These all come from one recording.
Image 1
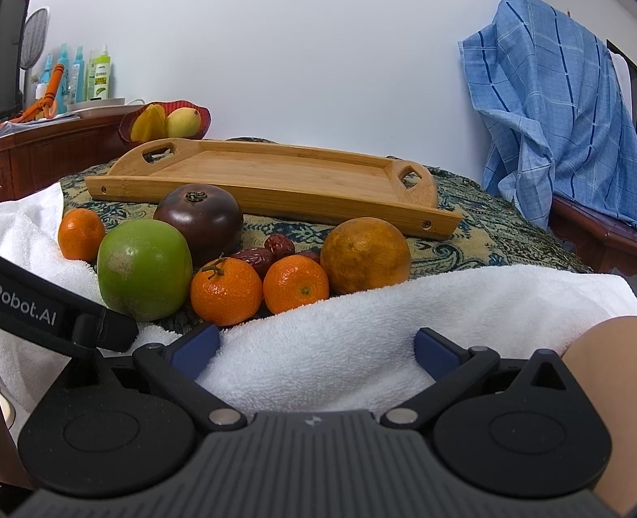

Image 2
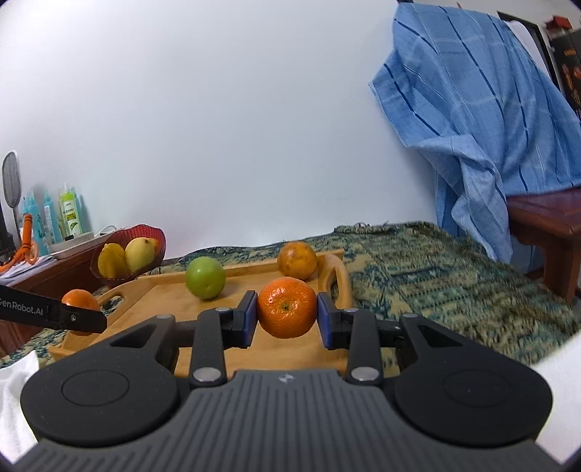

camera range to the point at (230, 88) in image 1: 73.3 cm
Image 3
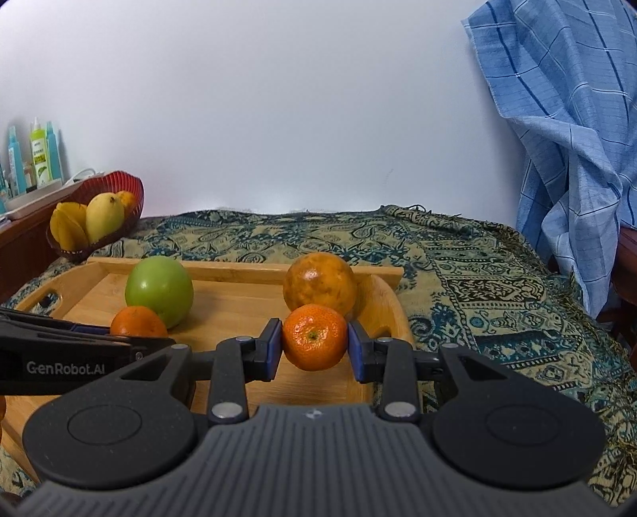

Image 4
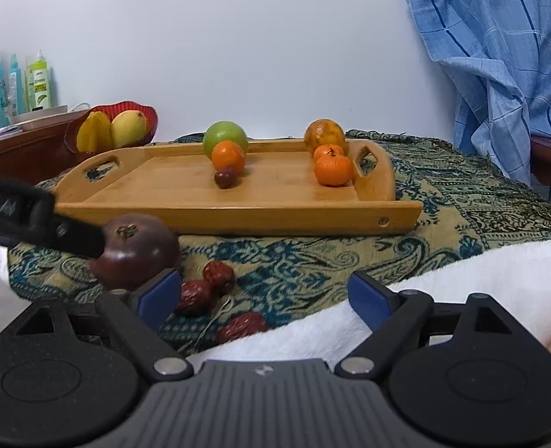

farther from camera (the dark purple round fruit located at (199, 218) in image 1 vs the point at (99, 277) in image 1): the dark purple round fruit located at (199, 218) in image 1
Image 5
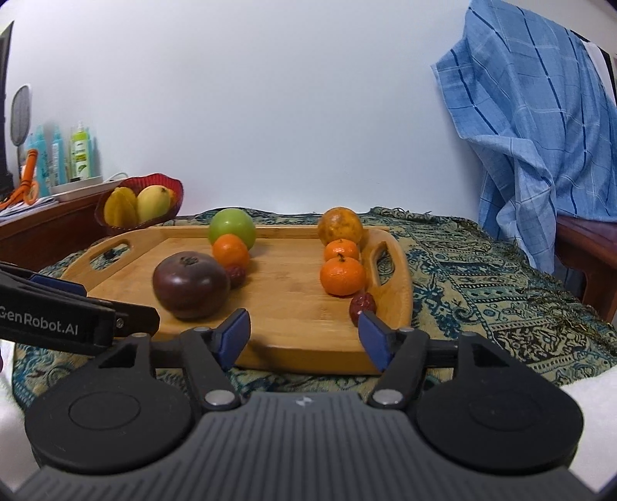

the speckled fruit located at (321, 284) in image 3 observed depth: 20.0 cm
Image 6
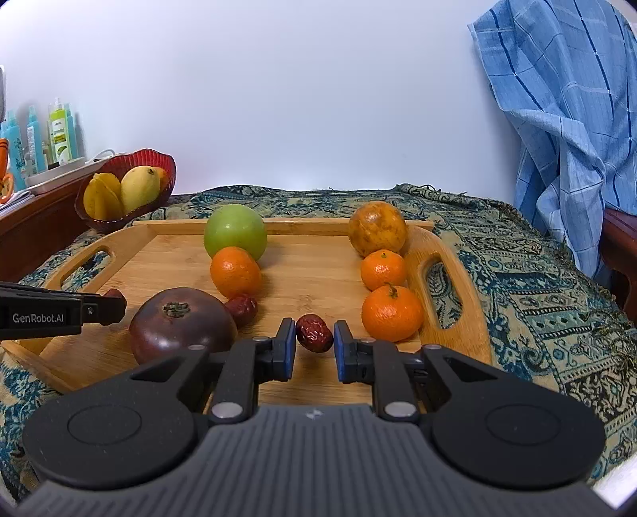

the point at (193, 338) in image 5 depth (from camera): 8.6 cm
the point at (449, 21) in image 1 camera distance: 60.0 cm
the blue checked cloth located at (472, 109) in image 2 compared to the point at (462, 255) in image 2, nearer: the point at (462, 255) in image 2
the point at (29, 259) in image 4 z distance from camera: 23.1 cm
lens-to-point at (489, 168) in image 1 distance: 73.3 cm
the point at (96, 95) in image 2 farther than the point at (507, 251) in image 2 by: 28.1 cm
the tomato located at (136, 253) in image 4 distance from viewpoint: 18.9 cm
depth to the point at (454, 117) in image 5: 57.7 cm
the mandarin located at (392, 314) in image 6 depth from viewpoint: 17.7 cm
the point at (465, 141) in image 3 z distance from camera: 51.4 cm
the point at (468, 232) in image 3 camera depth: 39.7 cm
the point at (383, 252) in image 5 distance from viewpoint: 31.9 cm
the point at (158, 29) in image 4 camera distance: 71.0 cm
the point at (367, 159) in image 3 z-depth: 55.8 cm
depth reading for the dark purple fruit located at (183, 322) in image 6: 14.5 cm
